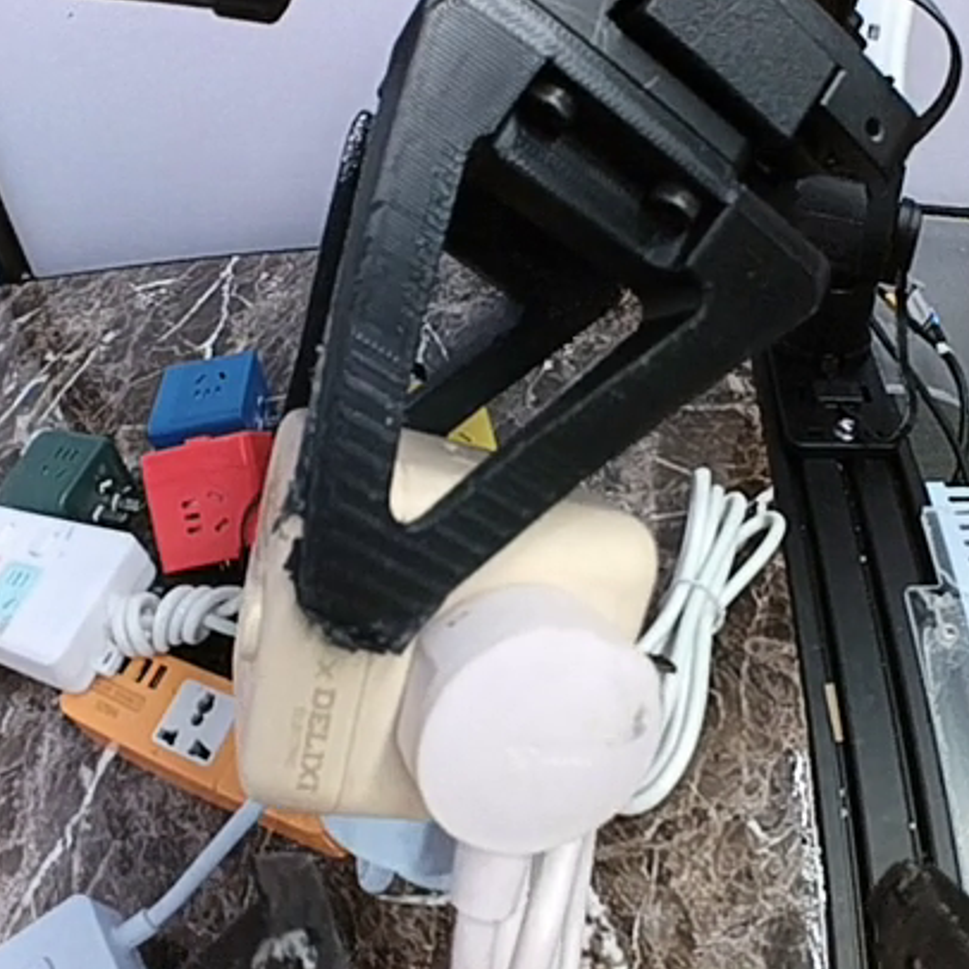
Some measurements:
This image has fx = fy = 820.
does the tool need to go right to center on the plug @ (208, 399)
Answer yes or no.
No

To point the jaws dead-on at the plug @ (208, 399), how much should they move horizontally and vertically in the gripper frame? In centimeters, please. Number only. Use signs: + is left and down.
21.8, 3.6

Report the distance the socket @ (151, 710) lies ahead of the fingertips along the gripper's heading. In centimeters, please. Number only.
18.5

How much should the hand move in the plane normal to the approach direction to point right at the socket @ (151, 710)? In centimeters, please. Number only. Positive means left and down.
20.2, 13.1

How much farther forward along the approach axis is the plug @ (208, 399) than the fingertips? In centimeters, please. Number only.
33.1

